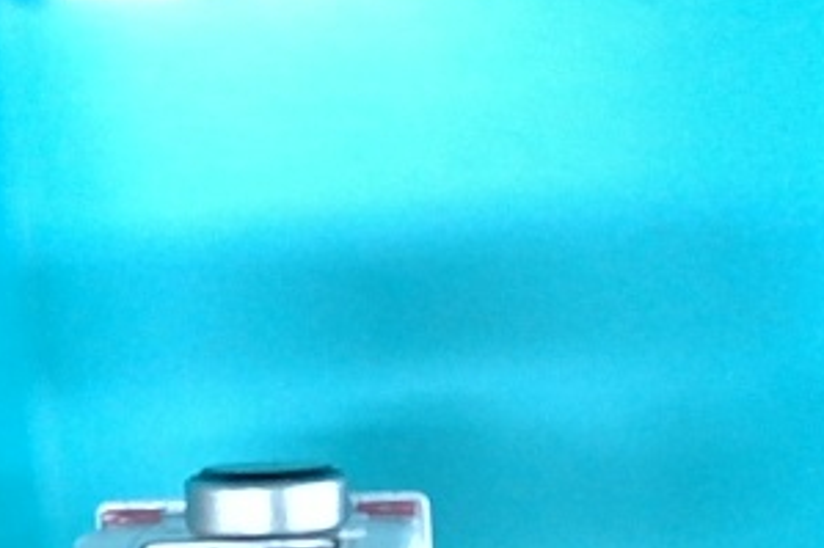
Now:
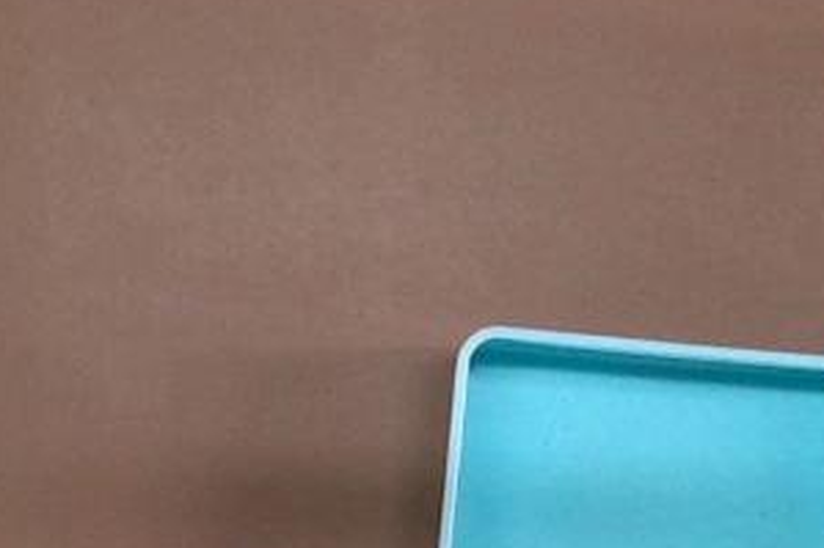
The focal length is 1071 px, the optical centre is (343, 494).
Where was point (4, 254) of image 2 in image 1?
out of view
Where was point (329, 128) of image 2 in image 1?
out of view
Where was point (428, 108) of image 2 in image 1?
out of view
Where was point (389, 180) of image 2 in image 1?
out of view
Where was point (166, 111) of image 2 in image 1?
out of view
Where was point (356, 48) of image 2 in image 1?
out of view
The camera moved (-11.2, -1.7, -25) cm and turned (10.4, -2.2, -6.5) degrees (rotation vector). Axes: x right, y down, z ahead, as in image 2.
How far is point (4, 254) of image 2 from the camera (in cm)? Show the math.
Same point in image 1: out of view, so can't triangulate
Depth by eye ≈ 48.7 cm
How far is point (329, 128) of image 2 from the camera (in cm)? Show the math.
Same point in image 1: out of view, so can't triangulate
Depth by eye ≈ 47.5 cm
